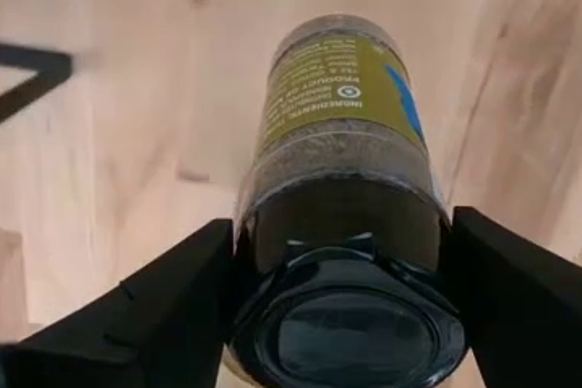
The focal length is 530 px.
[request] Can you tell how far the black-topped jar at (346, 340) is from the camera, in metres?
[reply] 0.089 meters.
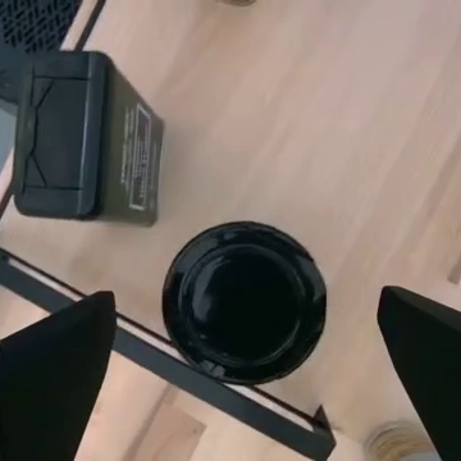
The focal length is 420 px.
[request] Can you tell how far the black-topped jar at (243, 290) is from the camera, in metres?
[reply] 0.109 meters.
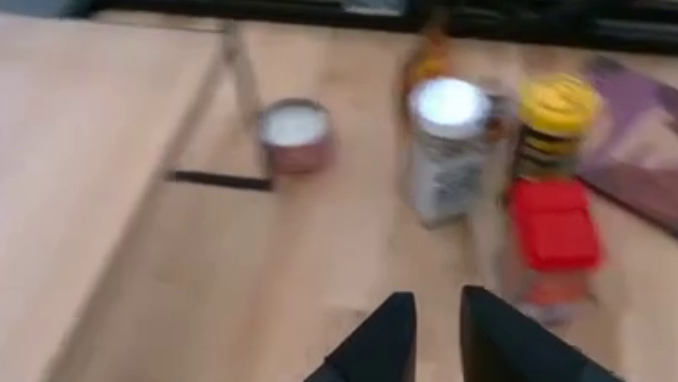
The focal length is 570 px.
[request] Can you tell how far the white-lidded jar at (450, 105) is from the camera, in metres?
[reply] 0.360 meters.
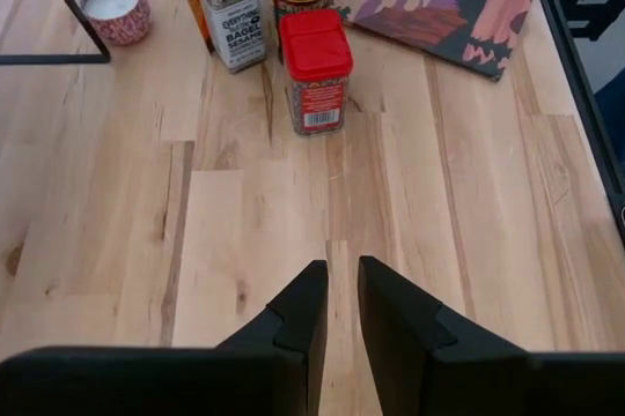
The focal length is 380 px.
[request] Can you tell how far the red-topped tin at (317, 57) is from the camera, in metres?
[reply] 0.275 meters.
